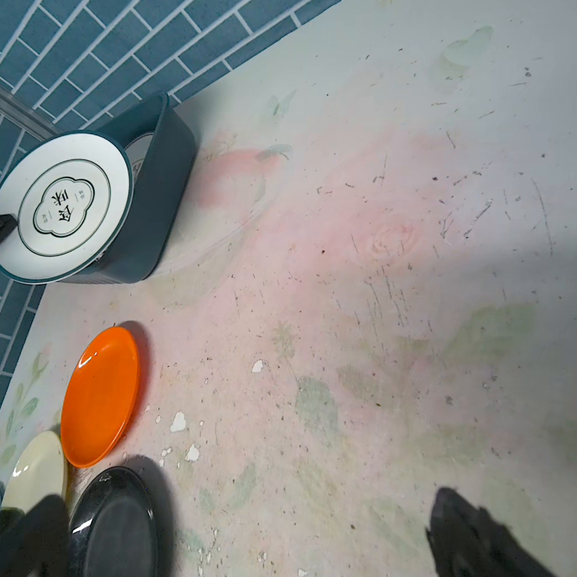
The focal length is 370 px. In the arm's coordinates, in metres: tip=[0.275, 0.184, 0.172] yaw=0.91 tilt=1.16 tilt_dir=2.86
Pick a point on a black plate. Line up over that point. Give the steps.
Black plate: pixel (111, 576)
Where the gripper would land: (429, 524)
Offset right in the image ≈ -0.283 m
Offset up in the image ≈ -0.033 m
Image right, in the arm's axes = (cos(yaw), sin(yaw)) = (cos(0.91), sin(0.91)) = (0.614, 0.790)
Image up, in the arm's axes = (-sin(yaw), cos(yaw)) = (-0.790, 0.614)
Move = offset right × image right + offset up × image up = -0.283 × (0.614, 0.790) + (-0.033) × (-0.790, 0.614) = (-0.148, -0.244) m
New position = tip + move = (0.275, 0.184) + (-0.148, -0.244) = (0.127, -0.060) m
Distance to move = √((-0.148)² + (-0.244)²) = 0.285 m
Lined up before the move (within 0.02 m)? 0.285 ≥ 0.02, so no
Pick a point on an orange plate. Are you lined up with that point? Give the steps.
Orange plate: pixel (104, 381)
Where the gripper would land: (429, 524)
Offset right in the image ≈ -0.336 m
Offset up in the image ≈ 0.149 m
Image right, in the arm's axes = (cos(yaw), sin(yaw)) = (cos(0.91), sin(0.91)) = (0.614, 0.790)
Image up, in the arm's axes = (-sin(yaw), cos(yaw)) = (-0.790, 0.614)
Move = offset right × image right + offset up × image up = -0.336 × (0.614, 0.790) + 0.149 × (-0.790, 0.614) = (-0.324, -0.174) m
New position = tip + move = (0.275, 0.184) + (-0.324, -0.174) = (-0.049, 0.010) m
Distance to move = √((-0.324)² + (-0.174)²) = 0.368 m
Lined up (within 0.02 m)? 0.368 ≥ 0.02, so no
